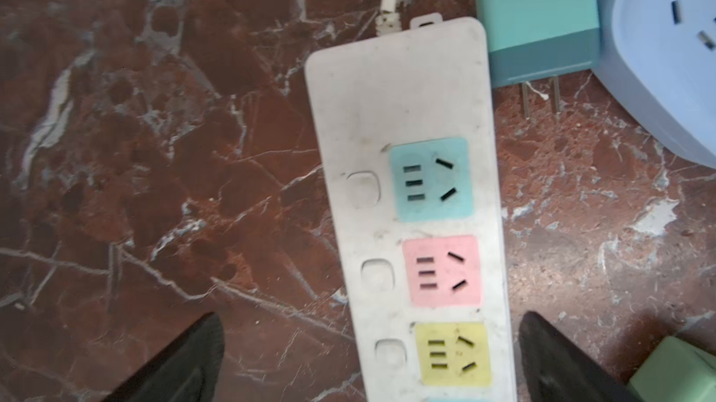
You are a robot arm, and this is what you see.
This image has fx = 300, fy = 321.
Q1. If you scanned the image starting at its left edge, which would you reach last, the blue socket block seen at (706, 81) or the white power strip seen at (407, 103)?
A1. the blue socket block

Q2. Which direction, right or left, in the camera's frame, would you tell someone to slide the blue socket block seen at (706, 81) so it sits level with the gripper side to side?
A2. left

